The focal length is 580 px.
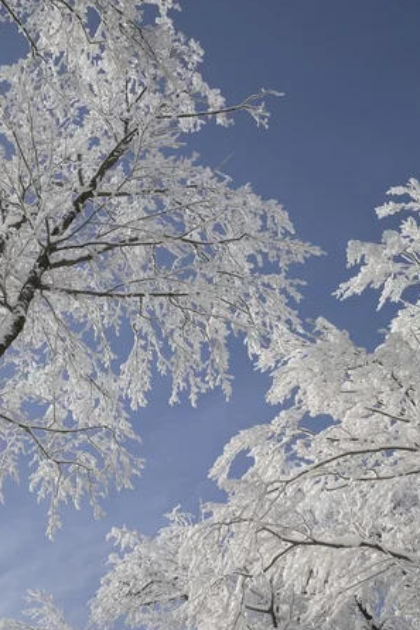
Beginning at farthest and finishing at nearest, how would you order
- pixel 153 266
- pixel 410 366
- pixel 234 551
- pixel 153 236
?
pixel 153 266
pixel 153 236
pixel 234 551
pixel 410 366

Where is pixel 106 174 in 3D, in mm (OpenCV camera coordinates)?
(-1147, -1558, 6528)

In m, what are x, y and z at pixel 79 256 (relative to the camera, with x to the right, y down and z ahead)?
(-1.34, -0.60, 5.99)

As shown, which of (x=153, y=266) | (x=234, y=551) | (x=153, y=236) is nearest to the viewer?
(x=234, y=551)

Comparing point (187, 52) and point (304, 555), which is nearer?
point (304, 555)

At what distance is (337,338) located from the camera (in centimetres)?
416

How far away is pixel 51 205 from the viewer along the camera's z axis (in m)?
4.90

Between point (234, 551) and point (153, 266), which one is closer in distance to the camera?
point (234, 551)

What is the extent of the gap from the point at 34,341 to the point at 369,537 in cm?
441

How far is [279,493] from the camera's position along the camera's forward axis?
187 inches

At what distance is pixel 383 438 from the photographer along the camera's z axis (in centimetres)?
469

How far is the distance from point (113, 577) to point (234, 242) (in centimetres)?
669

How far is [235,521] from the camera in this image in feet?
15.6

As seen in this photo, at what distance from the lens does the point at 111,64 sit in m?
6.03

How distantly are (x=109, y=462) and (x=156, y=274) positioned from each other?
2503 millimetres

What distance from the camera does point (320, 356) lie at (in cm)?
410

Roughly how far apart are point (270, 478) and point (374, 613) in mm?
5705

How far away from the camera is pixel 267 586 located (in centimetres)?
723

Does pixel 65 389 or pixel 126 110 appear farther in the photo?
pixel 65 389

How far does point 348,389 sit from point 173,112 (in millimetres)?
3407

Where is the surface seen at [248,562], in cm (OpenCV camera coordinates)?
(37, 238, 542)

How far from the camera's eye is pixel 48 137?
493 cm

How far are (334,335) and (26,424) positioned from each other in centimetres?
378
